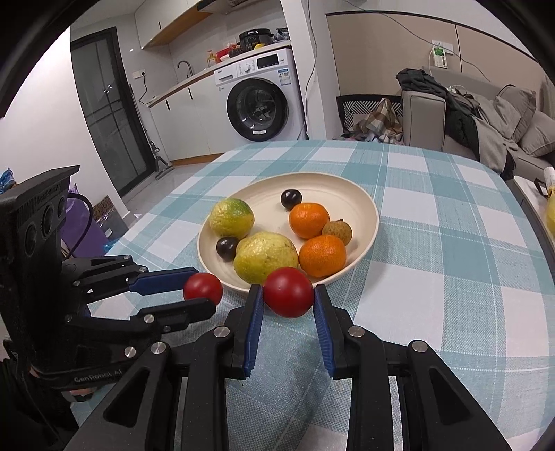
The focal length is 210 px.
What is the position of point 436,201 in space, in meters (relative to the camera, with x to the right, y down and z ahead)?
(0.208, -0.055, 0.240)

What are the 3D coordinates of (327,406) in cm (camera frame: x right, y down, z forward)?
(2.7, 11.1, 11.0)

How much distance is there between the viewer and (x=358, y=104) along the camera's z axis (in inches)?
54.40

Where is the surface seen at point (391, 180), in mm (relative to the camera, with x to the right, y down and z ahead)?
(162, -93, 293)

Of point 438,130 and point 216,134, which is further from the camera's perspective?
point 216,134

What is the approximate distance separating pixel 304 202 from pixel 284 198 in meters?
0.03

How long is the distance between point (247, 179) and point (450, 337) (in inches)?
14.89

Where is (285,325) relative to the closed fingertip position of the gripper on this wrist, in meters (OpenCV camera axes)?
(-0.003, 0.032, 0.033)

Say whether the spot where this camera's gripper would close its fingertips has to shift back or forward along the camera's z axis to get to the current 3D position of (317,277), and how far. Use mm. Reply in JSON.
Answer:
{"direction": "forward", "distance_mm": 45}

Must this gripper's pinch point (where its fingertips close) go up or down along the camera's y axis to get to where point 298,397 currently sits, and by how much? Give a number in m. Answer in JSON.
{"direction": "down", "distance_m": 0.071}

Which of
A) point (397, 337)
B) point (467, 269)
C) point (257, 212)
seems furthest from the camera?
point (257, 212)

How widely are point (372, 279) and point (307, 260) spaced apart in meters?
0.06

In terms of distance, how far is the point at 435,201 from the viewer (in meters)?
0.24

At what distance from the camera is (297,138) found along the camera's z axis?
1.31 metres

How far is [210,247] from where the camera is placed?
22.8 centimetres

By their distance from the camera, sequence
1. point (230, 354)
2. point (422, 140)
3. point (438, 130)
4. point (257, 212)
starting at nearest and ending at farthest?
point (230, 354), point (257, 212), point (438, 130), point (422, 140)

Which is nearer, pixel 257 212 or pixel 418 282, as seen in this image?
pixel 418 282

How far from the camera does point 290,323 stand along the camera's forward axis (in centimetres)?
16.3

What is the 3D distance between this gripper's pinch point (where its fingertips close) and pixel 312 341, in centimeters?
4.8

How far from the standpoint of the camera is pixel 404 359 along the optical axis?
2.51 inches

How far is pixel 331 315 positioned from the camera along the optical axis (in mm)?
91

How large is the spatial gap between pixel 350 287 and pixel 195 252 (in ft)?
0.62

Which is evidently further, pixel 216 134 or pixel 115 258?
pixel 216 134

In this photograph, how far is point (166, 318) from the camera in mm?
115

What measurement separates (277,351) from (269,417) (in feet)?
0.18

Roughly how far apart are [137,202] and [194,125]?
0.94 meters

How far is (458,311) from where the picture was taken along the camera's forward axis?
13.1cm
